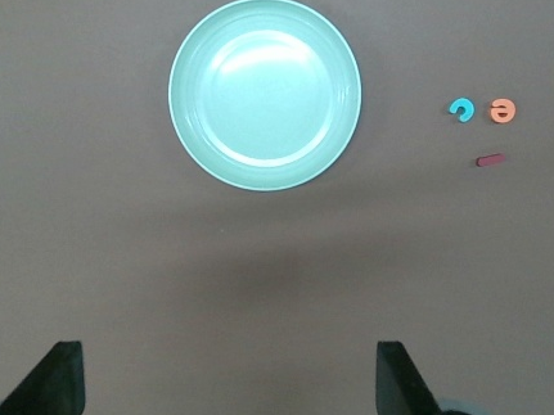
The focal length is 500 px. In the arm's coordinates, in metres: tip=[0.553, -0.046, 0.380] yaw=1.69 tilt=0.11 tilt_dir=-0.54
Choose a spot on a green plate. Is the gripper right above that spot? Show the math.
Green plate: pixel (265, 81)
Going straight down, the gripper lands at: (276, 160)
Gap right in the picture: about -0.010 m
Gap up in the picture: about 0.083 m
Picture right, in the arm's axes = (cos(yaw), sin(yaw)) = (cos(1.69), sin(1.69)) = (-0.119, 0.993)
Picture up, in the arm's axes = (-sin(yaw), cos(yaw)) = (-0.993, -0.119)
Move = gap right * picture right + gap up * picture up = -0.010 * (-0.119, 0.993) + 0.083 * (-0.993, -0.119) = (-0.081, -0.020) m
Target = tip + move = (0.553, -0.046) + (-0.081, -0.020) = (0.472, -0.066) m
Distance to move = sqrt((-0.081)^2 + (-0.020)^2) = 0.083 m
Lined up (within 0.02 m)? 0.083 >= 0.02, so no
